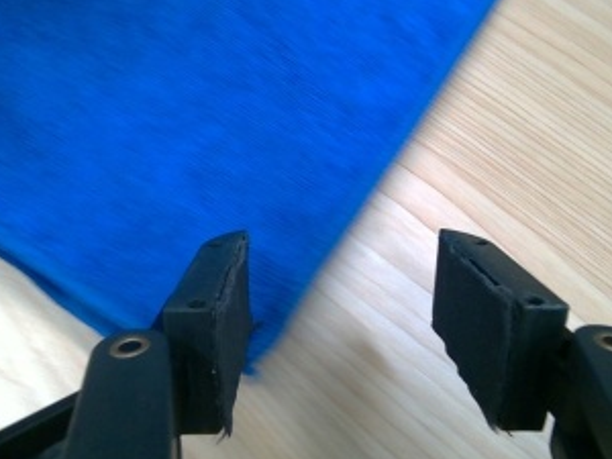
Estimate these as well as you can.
1. I need to know which is nearer the camera, the spot at (x=406, y=272) or the spot at (x=266, y=66). Reply in plain English.
Between the spot at (x=406, y=272) and the spot at (x=266, y=66), the one closer to the camera is the spot at (x=406, y=272).
2. Which has the larger distance to the camera, the spot at (x=351, y=443) or the spot at (x=374, y=166)? Reply in plain English.
Comparing how far the spot at (x=351, y=443) and the spot at (x=374, y=166) are from the camera, the farther is the spot at (x=374, y=166).
3. What's the z-distance of the spot at (x=411, y=433) from the camera? Reply in plain English.
Looking through the camera, the spot at (x=411, y=433) is about 4.6 in away.
4. Range to the spot at (x=29, y=315)? Reply in plain English.
The distance from the camera to the spot at (x=29, y=315) is 4.7 in.
5. At what distance from the camera does the spot at (x=386, y=353) appear? Reply in plain English.
Along the camera's viewing axis, the spot at (x=386, y=353) is 5.0 in out.
6. How far would I have to move to get from the spot at (x=29, y=315) to the spot at (x=411, y=433) in a straight line? Reply in plain English.
The distance separating the spot at (x=29, y=315) and the spot at (x=411, y=433) is roughly 4.2 in.
7. What is the true 3D distance from the spot at (x=406, y=272) to the spot at (x=374, y=166)? Reply in plain English.
The estimated distance from the spot at (x=374, y=166) to the spot at (x=406, y=272) is 1.5 in.
